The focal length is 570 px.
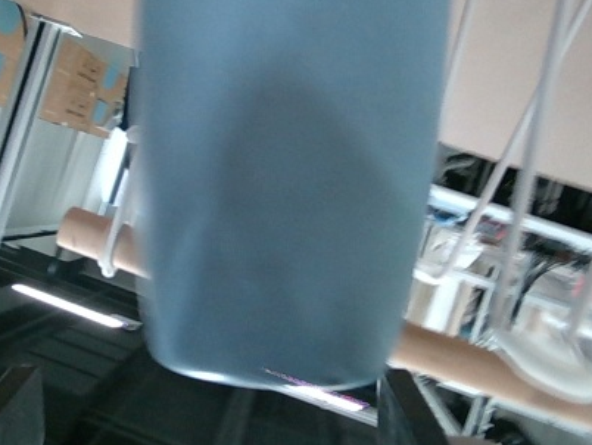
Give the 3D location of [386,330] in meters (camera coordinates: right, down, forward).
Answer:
(0.019, 0.023, 0.126)

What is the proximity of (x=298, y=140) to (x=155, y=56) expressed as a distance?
0.035m

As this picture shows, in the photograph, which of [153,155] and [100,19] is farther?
[100,19]

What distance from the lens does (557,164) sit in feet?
2.387

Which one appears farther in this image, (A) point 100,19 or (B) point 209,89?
(A) point 100,19

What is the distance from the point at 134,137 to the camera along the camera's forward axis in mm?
123

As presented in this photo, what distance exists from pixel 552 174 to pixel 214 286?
0.774 metres

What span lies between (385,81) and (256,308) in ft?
0.171

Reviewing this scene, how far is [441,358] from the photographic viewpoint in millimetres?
173

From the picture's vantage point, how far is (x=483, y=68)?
44.9 cm

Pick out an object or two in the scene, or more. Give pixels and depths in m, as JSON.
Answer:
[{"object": "cup", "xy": [292, 106], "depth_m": 0.107}, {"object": "rod", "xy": [463, 355], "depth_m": 0.174}]

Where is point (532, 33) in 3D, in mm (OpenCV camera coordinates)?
(144, -116, 355)

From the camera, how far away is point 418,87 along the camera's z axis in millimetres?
114

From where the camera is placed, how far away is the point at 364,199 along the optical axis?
0.114 meters

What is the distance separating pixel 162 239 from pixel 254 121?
0.107ft

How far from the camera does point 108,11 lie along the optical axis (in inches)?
25.30

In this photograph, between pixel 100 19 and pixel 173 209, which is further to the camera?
pixel 100 19

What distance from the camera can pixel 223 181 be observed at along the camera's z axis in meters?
0.112
